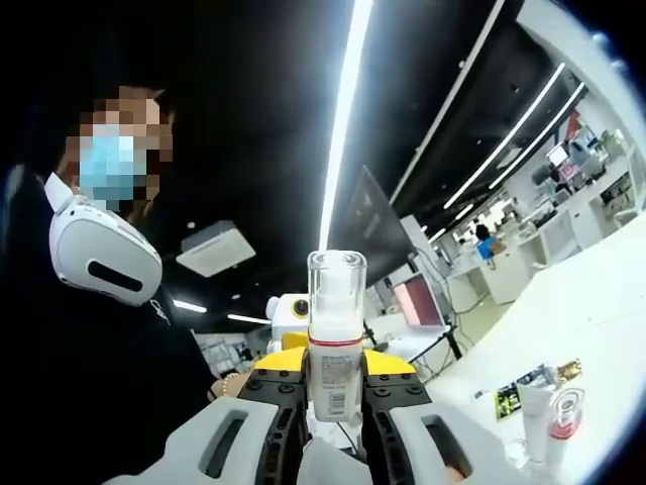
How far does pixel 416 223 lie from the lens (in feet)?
16.710

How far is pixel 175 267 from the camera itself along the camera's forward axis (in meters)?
2.850

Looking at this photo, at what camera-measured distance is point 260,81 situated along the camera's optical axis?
4.319 ft

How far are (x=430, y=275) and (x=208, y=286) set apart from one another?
4785 mm

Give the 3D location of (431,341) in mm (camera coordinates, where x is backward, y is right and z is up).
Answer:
(-680, 351, -329)

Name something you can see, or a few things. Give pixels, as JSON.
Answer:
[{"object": "white tube", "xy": [535, 414]}, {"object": "red-capped tube", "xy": [566, 414]}, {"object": "packet", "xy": [508, 402]}, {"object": "clear-capped bottle", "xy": [336, 340]}]

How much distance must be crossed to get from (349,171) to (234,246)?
1989mm

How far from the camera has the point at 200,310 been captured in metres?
4.530

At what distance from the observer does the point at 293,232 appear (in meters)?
3.748

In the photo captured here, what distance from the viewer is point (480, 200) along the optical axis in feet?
16.687

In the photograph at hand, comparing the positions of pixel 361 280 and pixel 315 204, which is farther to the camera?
pixel 315 204

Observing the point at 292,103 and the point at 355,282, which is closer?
the point at 355,282

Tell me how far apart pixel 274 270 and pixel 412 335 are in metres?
4.241

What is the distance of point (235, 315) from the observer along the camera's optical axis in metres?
5.358

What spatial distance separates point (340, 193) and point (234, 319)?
4.574 meters

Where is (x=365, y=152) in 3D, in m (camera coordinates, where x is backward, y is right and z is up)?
(-2.781, 0.425, 1.417)

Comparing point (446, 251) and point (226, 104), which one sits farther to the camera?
point (446, 251)

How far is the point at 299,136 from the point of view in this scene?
2.091 metres
